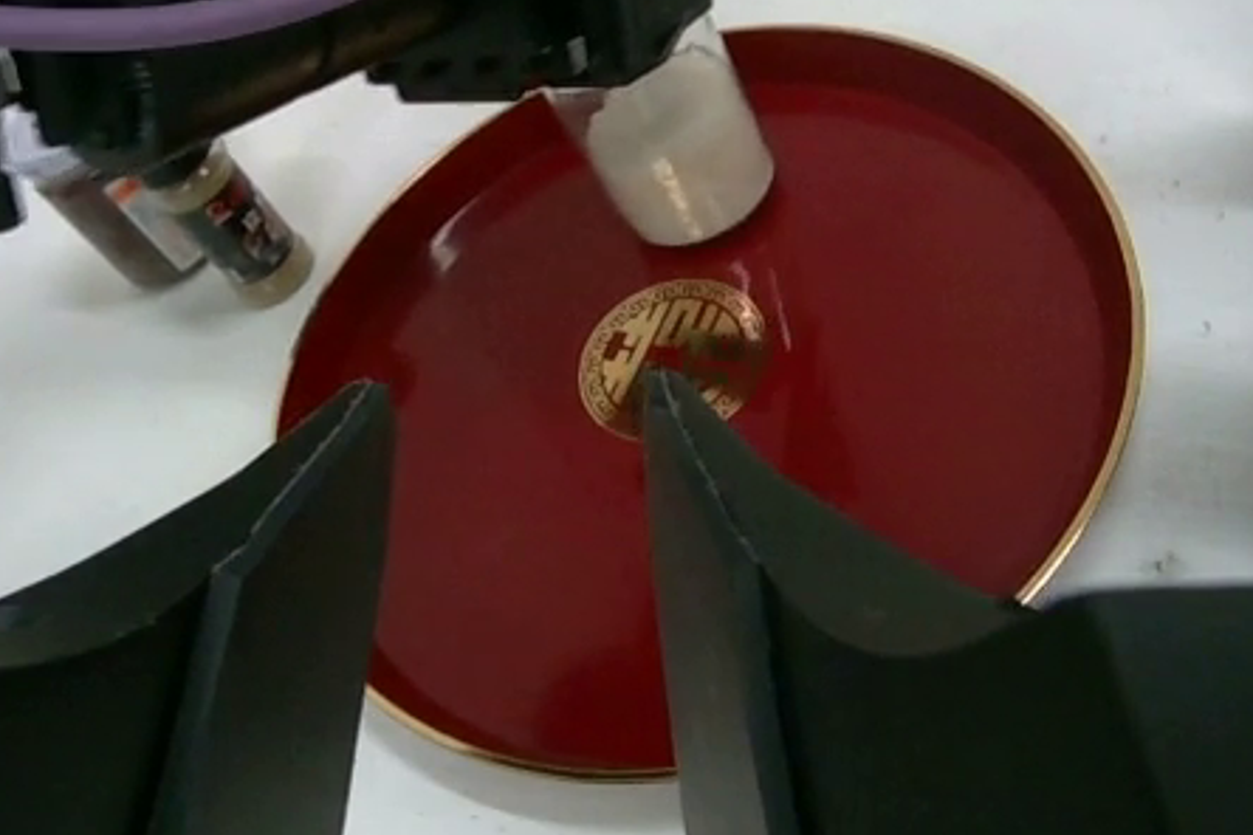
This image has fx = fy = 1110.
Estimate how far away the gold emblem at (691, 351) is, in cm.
40.5
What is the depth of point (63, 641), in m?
0.064
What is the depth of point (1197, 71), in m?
0.394
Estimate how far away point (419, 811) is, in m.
0.329
